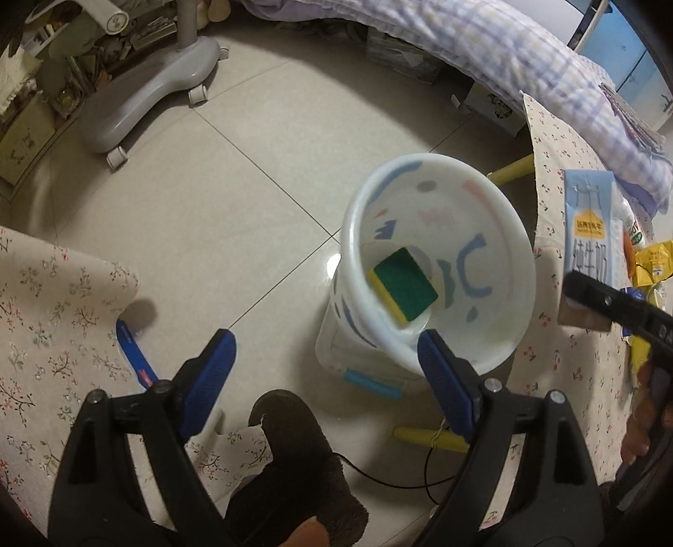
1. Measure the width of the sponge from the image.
Approximately 0.07 m.
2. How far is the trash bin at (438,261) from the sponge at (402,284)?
Approximately 0.06 m.
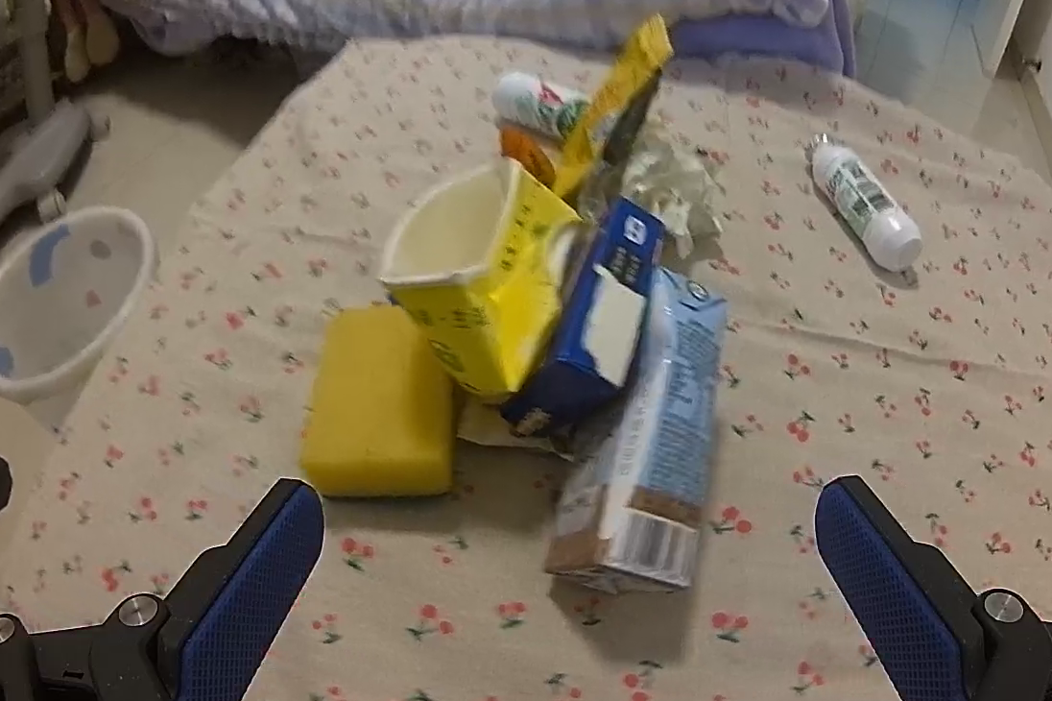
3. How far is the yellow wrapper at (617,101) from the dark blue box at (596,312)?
Approximately 0.17 m.
